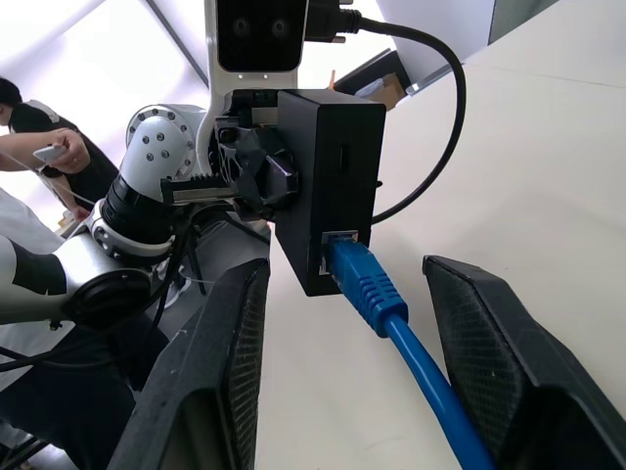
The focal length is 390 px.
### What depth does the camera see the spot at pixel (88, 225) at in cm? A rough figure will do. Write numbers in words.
Twenty-nine centimetres

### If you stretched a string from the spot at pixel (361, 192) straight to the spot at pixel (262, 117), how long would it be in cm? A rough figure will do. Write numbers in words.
Eight centimetres

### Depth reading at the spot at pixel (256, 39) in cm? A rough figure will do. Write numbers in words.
Seventeen centimetres

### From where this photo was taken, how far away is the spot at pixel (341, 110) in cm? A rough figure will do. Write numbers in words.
Ten centimetres

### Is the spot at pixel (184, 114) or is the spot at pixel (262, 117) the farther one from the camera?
The spot at pixel (184, 114)

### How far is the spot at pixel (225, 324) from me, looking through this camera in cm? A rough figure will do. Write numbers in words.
Seven centimetres

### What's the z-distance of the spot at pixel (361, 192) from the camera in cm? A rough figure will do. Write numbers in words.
Eleven centimetres

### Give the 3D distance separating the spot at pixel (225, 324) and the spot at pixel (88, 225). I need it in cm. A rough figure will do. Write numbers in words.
Twenty-eight centimetres

